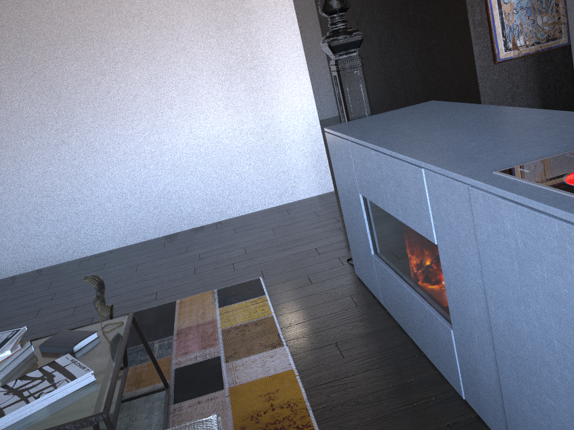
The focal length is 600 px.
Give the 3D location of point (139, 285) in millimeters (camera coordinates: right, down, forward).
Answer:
(-994, 475, 4064)

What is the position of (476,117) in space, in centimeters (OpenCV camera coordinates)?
(74, -38, 233)

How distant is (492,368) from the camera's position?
5.51 ft

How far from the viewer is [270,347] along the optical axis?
272 centimetres

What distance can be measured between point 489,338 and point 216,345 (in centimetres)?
153

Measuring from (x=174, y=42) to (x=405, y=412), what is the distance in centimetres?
380

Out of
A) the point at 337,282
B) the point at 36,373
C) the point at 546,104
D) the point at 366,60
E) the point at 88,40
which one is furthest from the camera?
the point at 366,60

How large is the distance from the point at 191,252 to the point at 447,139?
9.39ft

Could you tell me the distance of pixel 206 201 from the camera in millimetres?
5245

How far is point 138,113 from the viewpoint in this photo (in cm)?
500

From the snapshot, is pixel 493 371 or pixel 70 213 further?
pixel 70 213

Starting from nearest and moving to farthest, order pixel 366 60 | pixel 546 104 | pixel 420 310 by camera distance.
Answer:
pixel 420 310 → pixel 546 104 → pixel 366 60

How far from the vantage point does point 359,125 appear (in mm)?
2886

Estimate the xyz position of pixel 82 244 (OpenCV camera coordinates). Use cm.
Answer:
(-174, 25, 516)

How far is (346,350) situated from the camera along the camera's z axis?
2539 millimetres

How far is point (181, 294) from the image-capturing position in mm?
3696

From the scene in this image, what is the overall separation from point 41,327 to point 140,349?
103 cm

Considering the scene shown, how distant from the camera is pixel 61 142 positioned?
495 cm

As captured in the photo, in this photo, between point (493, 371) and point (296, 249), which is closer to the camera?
point (493, 371)

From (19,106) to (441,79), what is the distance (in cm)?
401

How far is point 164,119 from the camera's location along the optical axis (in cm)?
504

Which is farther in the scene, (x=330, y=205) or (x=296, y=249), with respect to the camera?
(x=330, y=205)

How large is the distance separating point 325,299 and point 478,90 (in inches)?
126
